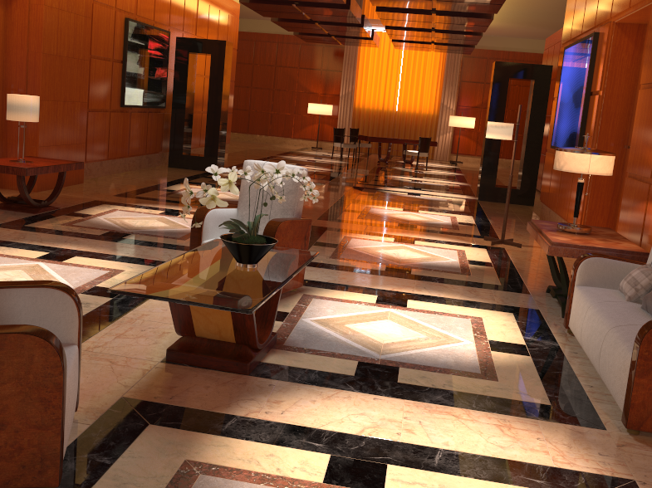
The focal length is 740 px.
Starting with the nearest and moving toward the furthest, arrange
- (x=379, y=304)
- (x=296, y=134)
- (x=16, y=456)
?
(x=16, y=456) → (x=379, y=304) → (x=296, y=134)

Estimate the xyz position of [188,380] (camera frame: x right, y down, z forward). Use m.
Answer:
(-0.70, 0.69, 3.75)

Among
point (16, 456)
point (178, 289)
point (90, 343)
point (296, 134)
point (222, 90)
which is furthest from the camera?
point (296, 134)

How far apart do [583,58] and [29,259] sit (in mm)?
6947

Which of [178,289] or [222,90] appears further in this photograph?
[222,90]

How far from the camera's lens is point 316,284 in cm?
603

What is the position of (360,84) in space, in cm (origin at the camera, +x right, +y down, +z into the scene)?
(115, -539, 2464)

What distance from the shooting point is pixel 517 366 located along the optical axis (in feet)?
14.8

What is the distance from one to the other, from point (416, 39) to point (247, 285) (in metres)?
15.5

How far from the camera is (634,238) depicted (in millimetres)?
6425

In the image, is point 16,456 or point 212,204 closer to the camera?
point 16,456

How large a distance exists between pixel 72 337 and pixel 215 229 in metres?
2.59

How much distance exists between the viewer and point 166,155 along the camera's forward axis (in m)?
14.6

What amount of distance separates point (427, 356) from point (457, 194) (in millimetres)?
9959

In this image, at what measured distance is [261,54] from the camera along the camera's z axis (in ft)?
82.2

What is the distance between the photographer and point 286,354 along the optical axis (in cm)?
428

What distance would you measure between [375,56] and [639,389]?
72.3ft

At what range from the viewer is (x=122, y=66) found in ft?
39.0

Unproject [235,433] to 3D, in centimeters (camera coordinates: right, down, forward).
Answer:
(-39, 82, 322)

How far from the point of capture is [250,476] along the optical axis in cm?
288

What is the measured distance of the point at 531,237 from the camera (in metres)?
9.63

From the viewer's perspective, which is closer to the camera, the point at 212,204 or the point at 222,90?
the point at 212,204

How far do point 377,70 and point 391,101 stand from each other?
115cm
